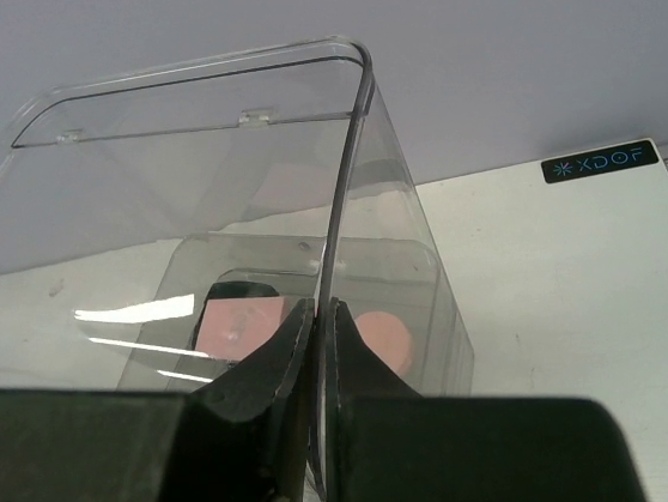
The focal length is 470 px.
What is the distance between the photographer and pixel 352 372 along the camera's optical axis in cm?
8.9

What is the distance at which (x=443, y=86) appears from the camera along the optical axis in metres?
0.460

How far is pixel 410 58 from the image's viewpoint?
1.423 feet

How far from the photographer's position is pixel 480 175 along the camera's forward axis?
548 mm

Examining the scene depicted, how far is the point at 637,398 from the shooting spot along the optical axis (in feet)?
1.211

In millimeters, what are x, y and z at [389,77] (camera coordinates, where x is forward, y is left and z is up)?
(453, -54, 167)

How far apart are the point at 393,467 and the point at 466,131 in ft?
1.688

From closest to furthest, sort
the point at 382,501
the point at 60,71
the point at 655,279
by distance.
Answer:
the point at 382,501 < the point at 655,279 < the point at 60,71

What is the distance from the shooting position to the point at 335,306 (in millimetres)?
134

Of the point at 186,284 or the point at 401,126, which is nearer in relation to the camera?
the point at 186,284

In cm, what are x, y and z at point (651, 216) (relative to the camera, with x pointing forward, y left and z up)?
(44.6, -30.9, 3.4)

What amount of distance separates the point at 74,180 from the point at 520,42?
1.237 ft

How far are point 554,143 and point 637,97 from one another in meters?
0.086

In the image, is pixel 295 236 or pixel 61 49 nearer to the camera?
pixel 295 236

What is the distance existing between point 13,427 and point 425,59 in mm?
457

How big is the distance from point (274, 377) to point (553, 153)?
531 mm

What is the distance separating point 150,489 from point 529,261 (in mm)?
485

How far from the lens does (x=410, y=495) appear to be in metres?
0.030

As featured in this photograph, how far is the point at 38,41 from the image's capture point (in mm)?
432

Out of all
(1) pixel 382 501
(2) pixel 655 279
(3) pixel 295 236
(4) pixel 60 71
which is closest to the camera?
(1) pixel 382 501

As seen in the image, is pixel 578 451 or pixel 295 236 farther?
pixel 295 236

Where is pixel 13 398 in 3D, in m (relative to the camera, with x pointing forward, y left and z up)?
(0.034, 0.023, -0.011)

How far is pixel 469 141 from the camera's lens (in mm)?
517
